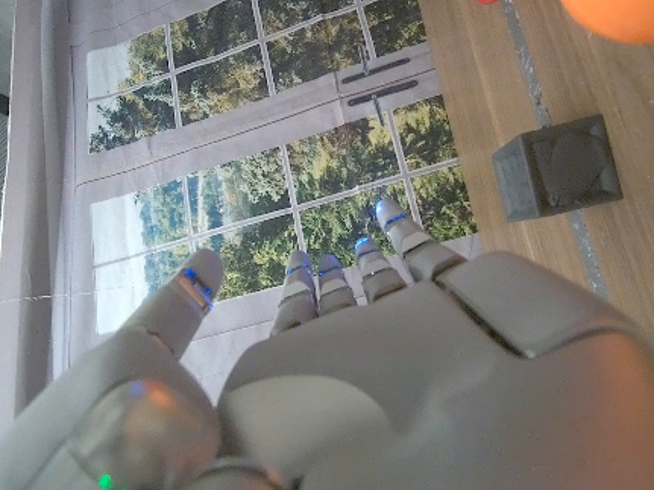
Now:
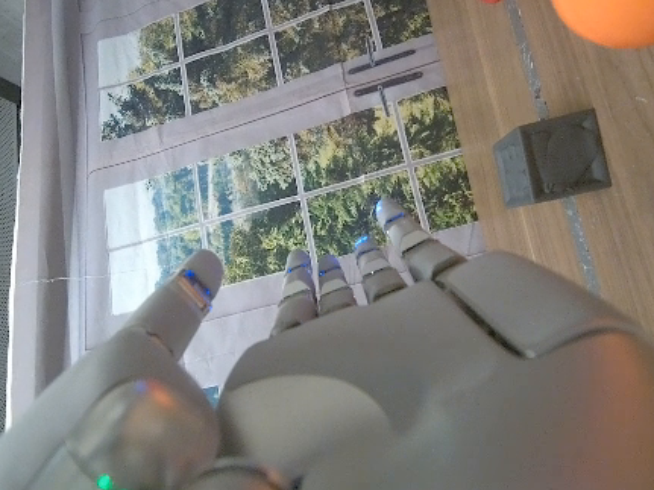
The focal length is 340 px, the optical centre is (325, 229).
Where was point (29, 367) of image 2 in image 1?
[9, 390]
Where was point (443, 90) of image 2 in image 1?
[439, 99]
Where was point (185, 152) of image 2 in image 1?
[175, 164]
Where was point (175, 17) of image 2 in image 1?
[165, 28]
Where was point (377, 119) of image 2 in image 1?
[371, 128]
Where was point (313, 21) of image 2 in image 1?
[306, 31]
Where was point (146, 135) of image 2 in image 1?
[135, 147]
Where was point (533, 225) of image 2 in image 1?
[536, 239]
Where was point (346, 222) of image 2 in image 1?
[341, 234]
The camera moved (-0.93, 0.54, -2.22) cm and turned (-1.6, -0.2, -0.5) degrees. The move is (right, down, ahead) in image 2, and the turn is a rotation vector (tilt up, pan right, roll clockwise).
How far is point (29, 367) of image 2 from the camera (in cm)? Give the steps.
Same point in image 1: (9, 390)
Lens distortion: small, but non-square pixels can throw off triangulation
Estimated depth: about 62.7 cm
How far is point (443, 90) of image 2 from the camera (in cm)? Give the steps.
Same point in image 1: (439, 99)
Lens distortion: small, but non-square pixels can throw off triangulation
Estimated depth: about 61.3 cm
